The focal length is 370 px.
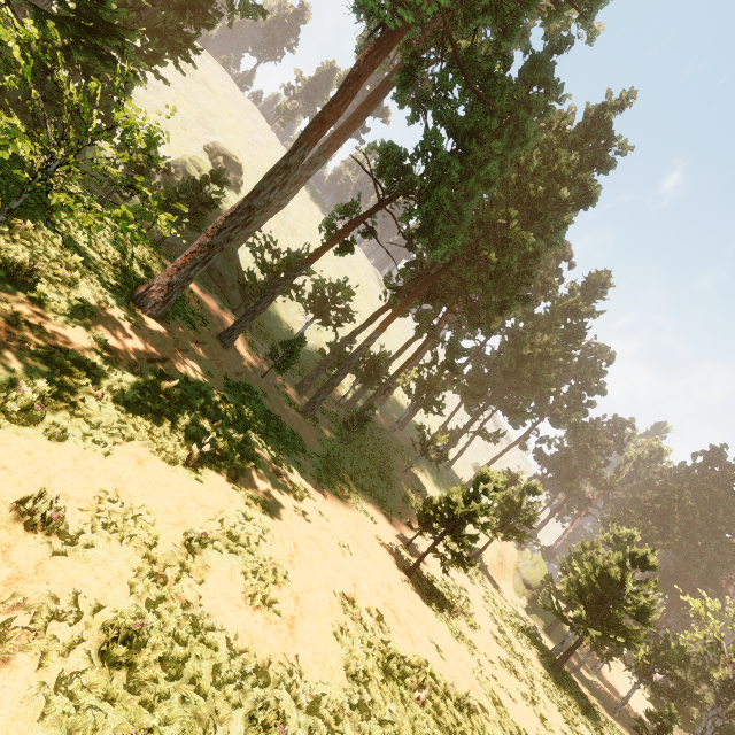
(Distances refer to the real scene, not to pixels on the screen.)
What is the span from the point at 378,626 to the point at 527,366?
140 ft

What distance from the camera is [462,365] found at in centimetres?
3775

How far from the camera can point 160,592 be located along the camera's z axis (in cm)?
555

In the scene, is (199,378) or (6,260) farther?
(199,378)

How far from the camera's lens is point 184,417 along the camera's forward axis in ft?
35.5

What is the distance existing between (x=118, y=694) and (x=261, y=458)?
9.32 meters

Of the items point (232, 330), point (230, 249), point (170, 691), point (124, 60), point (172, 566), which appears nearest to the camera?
point (170, 691)

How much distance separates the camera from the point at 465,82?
17.9m

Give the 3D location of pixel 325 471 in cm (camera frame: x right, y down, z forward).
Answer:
(-231, 573, 2025)

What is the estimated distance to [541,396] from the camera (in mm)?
50031

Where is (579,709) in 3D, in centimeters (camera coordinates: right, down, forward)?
(1114, 1797, 1933)

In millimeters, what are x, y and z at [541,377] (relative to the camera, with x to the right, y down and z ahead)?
(21127, 1185, 44625)

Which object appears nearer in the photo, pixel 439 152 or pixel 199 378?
pixel 199 378

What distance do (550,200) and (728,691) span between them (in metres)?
38.3

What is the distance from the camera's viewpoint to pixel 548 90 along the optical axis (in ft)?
67.2

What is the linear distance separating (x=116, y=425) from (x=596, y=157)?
3046cm

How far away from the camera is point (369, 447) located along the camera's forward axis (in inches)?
1229

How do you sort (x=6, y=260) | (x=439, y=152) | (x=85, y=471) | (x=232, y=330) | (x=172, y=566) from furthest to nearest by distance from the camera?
(x=232, y=330), (x=439, y=152), (x=6, y=260), (x=85, y=471), (x=172, y=566)

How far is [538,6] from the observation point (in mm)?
29797

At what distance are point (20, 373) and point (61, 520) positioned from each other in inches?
156

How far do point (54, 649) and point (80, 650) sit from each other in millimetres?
255

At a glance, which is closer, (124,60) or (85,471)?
(85,471)

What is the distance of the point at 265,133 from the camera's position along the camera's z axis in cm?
7506
